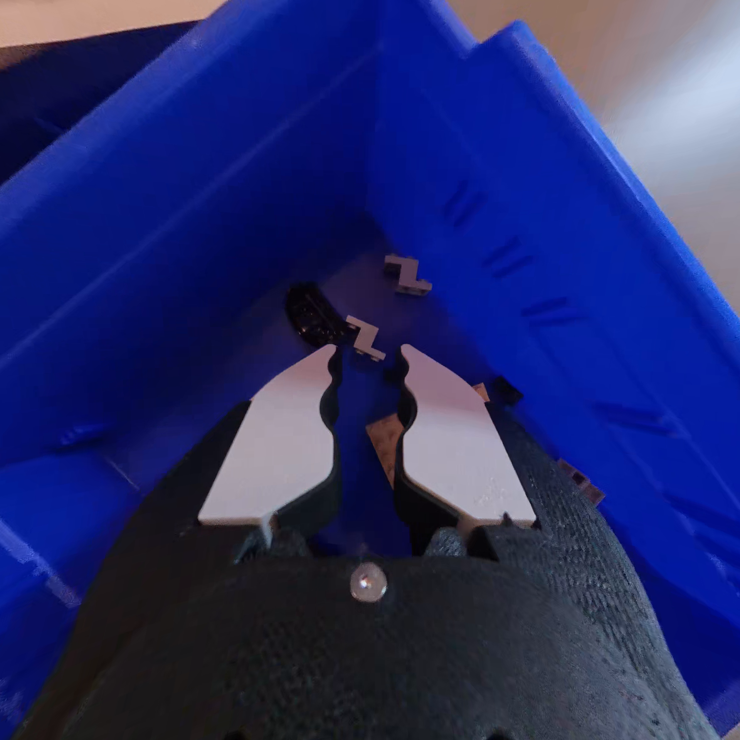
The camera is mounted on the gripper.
Input: What's the straight distance from pixel [263, 532] over to pixel [507, 189]?
(1) 2.7 centimetres
(2) 10.4 centimetres
(3) 5.3 centimetres
(4) 20.5 centimetres
Output: (2)
Input: What's the straight distance from pixel [550, 708] over to pixel [671, 172]?
(1) 24.2 centimetres
(2) 35.7 centimetres
Output: (1)
Input: What's the straight distance from pixel [403, 68] over to pixel [437, 108]?
Output: 1.4 centimetres
